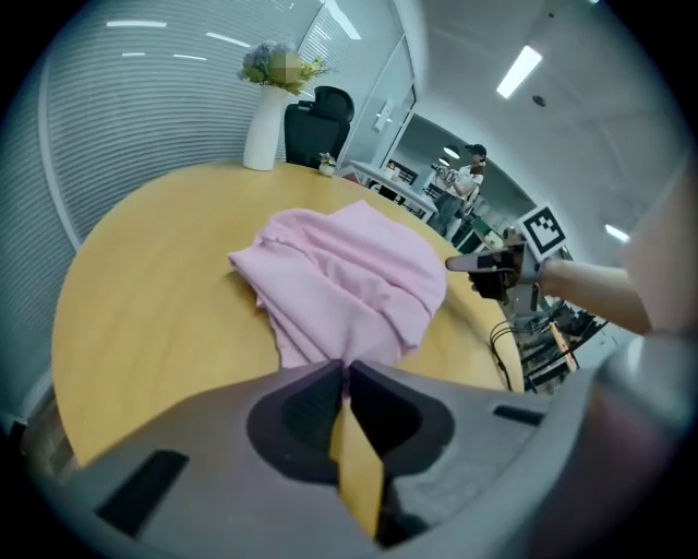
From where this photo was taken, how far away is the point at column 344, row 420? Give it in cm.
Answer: 9.9
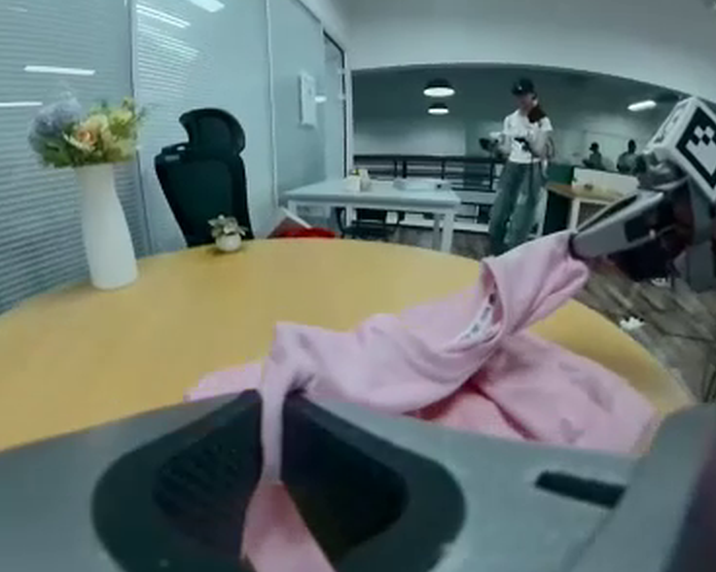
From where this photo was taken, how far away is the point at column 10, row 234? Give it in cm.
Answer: 44.3
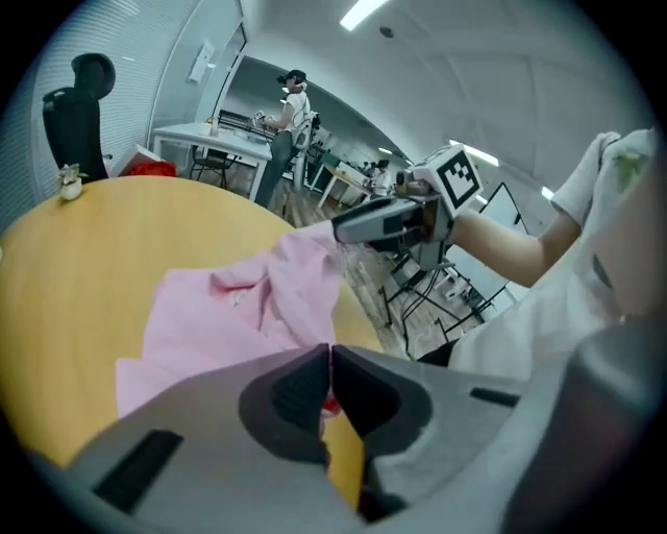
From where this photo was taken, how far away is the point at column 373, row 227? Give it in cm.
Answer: 16.7
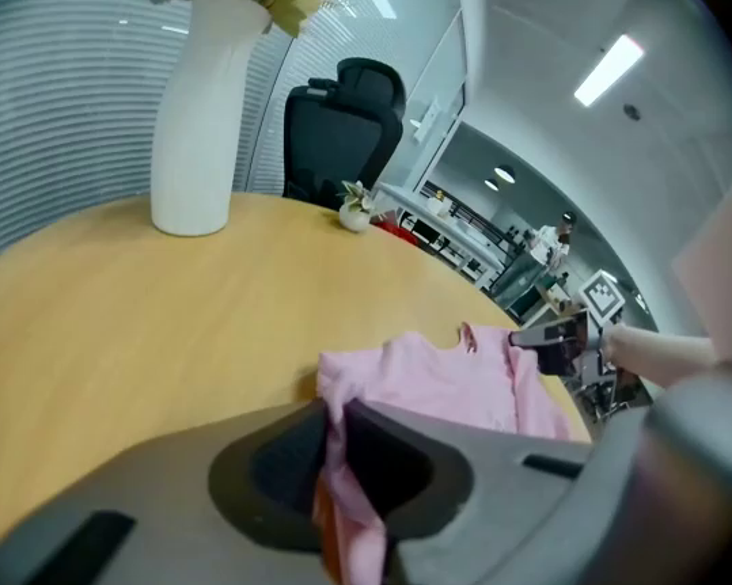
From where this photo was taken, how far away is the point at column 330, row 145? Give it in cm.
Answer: 53.9
